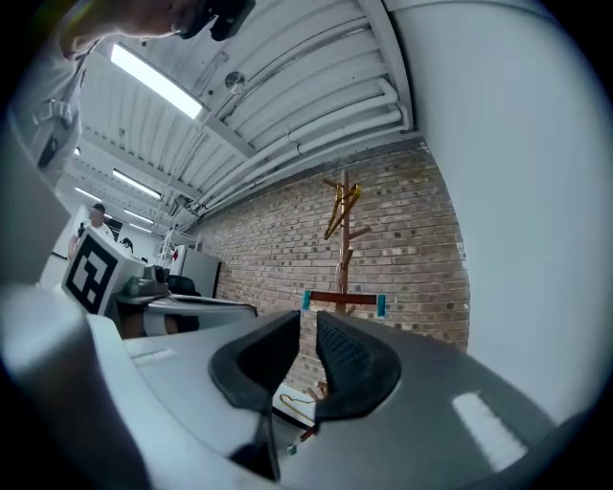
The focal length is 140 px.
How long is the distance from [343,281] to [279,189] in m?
1.53

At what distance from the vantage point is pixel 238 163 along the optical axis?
1860 mm

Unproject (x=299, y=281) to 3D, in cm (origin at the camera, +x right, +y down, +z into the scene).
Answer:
(-8.5, 31.7, 116.0)

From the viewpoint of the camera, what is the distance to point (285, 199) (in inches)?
61.16

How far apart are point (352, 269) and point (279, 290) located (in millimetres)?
675

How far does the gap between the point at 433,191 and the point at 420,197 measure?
0.11 meters

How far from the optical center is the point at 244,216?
192.1 centimetres

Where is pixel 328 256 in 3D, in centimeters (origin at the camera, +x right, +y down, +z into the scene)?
(14.0, 9.8, 109.6)

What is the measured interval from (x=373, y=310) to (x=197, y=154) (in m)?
2.80

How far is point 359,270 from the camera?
94.1 cm

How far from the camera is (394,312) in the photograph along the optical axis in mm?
751

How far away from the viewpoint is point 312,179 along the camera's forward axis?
1.43 meters

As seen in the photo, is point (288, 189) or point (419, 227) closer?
point (419, 227)

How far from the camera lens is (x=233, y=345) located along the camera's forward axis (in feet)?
0.18

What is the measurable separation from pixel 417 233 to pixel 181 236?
150.96 inches

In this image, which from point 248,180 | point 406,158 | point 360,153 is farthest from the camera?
point 248,180

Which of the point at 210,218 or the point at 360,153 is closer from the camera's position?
the point at 360,153

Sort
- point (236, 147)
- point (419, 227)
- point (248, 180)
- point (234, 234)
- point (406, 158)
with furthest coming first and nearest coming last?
point (234, 234) > point (248, 180) > point (236, 147) > point (406, 158) > point (419, 227)

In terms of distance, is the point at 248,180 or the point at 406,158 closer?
the point at 406,158

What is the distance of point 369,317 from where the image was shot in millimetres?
817

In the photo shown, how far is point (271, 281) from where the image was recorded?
4.312 ft

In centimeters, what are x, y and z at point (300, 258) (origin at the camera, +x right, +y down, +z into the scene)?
(-8.0, 13.3, 122.2)

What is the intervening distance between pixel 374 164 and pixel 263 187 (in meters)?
1.44
